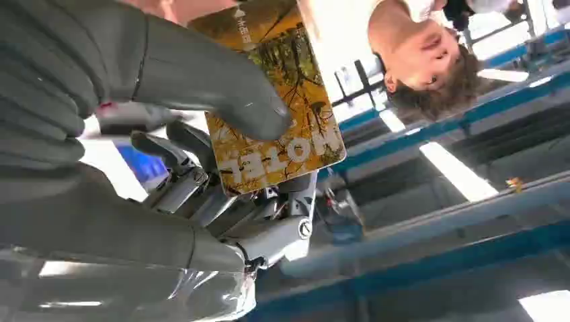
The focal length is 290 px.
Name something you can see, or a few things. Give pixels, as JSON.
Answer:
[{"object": "yellow card", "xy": [282, 100]}]

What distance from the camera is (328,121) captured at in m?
0.123
